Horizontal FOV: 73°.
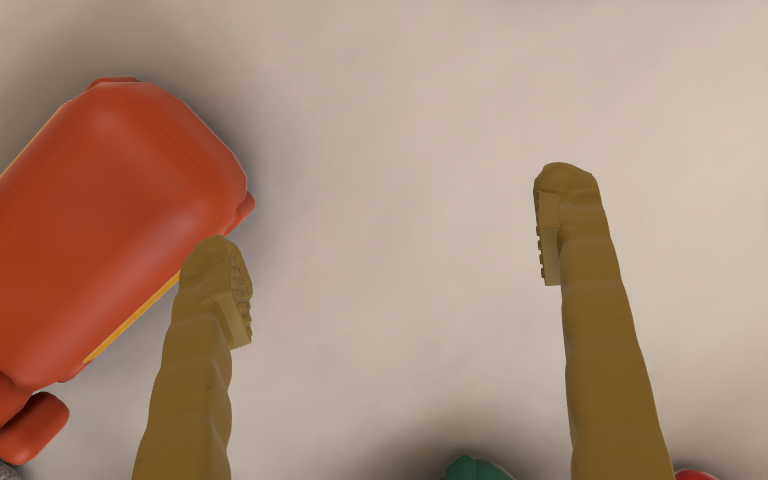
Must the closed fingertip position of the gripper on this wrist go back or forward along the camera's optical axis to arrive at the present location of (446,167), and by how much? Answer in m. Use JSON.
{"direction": "forward", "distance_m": 0.079}

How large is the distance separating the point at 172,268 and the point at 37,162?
0.202 ft

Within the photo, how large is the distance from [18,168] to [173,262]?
0.067 m

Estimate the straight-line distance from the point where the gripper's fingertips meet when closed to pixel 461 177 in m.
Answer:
0.094

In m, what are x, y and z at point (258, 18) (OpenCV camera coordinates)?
(-0.055, -0.097, 0.226)

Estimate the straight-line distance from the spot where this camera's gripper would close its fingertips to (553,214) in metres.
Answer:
0.058

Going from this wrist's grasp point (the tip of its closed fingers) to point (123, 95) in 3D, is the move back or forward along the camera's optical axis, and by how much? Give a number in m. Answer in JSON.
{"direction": "forward", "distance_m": 0.020}

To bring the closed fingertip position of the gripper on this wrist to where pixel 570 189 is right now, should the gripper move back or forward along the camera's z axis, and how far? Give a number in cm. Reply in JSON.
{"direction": "back", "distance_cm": 2.6}

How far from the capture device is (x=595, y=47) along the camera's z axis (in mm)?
231

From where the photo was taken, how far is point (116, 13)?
22.5cm

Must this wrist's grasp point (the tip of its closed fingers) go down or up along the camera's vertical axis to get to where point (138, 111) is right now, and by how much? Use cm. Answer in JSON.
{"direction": "up", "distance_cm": 4.6}

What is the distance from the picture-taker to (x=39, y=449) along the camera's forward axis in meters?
0.231

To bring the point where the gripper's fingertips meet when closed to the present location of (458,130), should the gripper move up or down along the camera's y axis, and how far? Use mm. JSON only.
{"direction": "up", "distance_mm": 50}

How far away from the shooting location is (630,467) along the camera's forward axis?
6.5cm

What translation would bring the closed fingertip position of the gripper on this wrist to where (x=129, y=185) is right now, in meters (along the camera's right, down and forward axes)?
(-0.095, -0.018, 0.017)

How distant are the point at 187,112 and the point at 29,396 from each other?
0.499ft

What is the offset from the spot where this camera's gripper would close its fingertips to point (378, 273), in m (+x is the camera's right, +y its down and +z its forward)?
(-0.004, 0.020, 0.102)

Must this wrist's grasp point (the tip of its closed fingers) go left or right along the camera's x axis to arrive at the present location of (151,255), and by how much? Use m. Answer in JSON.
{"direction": "left", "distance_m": 0.092}

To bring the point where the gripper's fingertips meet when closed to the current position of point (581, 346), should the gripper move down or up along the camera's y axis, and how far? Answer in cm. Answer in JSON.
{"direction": "down", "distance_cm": 2.1}

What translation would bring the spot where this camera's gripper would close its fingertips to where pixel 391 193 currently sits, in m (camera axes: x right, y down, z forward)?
(0.003, -0.021, 0.084)
